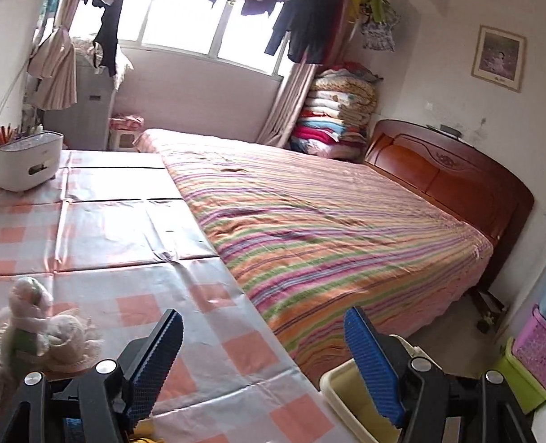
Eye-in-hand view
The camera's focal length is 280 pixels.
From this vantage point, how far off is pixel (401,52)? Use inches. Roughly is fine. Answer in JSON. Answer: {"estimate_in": 88}
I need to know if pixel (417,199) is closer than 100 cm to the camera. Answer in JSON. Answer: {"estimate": false}
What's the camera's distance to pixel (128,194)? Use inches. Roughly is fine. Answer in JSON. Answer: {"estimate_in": 24}
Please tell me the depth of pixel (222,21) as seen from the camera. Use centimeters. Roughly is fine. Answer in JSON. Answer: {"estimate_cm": 220}
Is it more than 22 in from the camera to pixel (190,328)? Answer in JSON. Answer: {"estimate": false}
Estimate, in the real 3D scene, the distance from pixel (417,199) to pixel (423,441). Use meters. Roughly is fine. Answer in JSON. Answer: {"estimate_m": 2.16}
